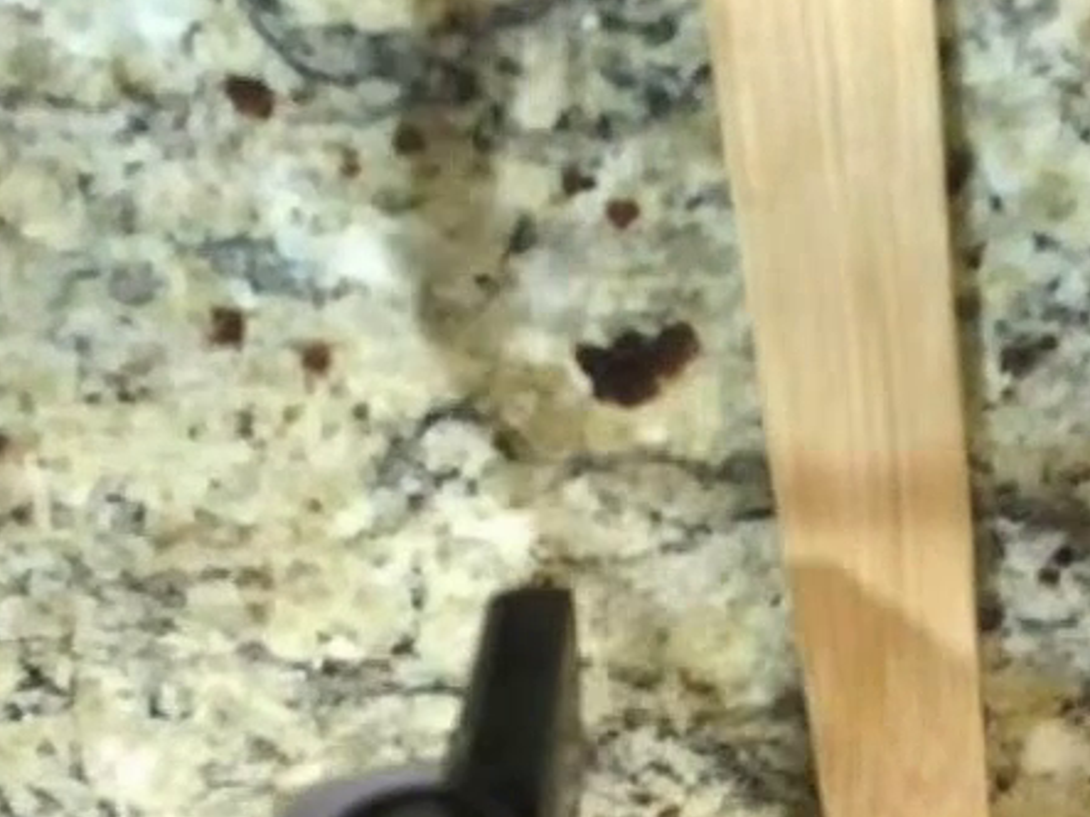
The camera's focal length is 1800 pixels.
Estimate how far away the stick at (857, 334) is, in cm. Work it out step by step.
Real size ≈ 2.3 cm
Opposite edges: (755, 349), (959, 320)
Apparent size = √((959 - 755)² + (349 - 320)²) = 206 px
Depth = focal length × real size / apparent size = 1800 × 2.3 / 206 = 20.1 cm
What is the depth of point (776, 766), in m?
0.235
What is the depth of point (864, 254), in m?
0.198
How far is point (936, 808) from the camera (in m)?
0.233
